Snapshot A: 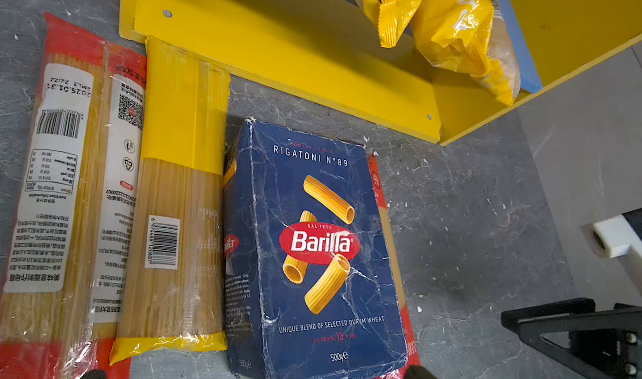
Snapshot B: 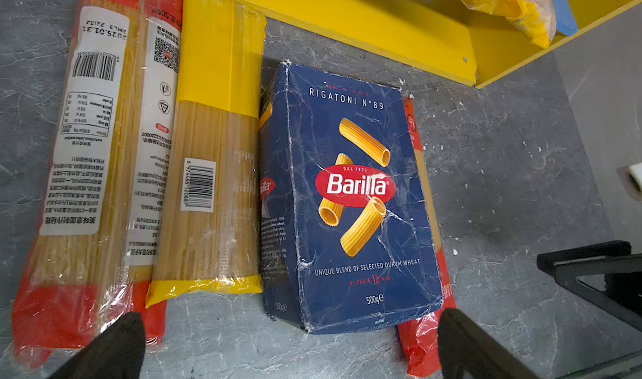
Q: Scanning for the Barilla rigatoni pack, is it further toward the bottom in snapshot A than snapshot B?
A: yes
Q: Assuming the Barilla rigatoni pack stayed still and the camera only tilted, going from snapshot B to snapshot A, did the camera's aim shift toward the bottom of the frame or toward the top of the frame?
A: toward the top of the frame
